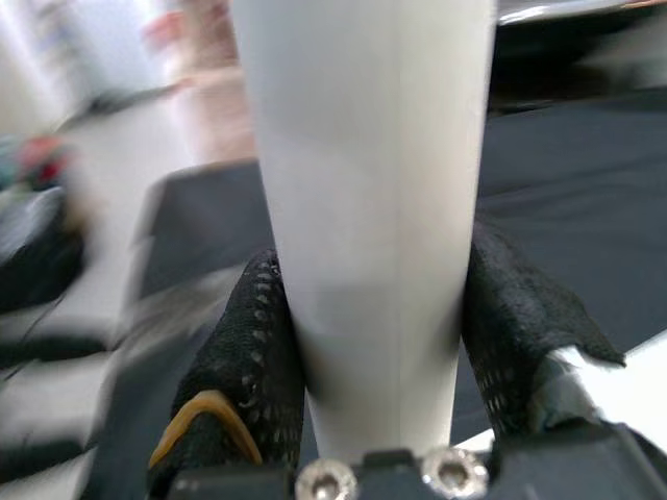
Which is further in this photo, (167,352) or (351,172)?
(167,352)

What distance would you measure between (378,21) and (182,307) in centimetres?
28.4

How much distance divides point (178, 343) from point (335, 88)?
259 millimetres

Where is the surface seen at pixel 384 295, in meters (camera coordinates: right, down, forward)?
(0.007, 0.007, 0.063)

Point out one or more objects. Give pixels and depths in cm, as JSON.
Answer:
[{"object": "leg", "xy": [365, 209], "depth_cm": 5.6}]

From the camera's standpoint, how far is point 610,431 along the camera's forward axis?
57 millimetres

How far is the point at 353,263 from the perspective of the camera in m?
0.060

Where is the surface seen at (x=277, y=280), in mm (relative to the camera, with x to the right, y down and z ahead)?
(-10, 6, 76)

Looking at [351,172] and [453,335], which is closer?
[351,172]

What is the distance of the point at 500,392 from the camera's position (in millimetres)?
63

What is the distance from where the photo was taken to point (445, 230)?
0.061 meters

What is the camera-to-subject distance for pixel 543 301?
0.061 m

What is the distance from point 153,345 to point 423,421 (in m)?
0.233

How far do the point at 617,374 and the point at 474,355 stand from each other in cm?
2.2

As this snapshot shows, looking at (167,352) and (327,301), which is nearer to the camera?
(327,301)

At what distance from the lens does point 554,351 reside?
56mm

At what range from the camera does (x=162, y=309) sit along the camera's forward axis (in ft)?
0.986

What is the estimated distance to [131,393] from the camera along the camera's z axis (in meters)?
0.245
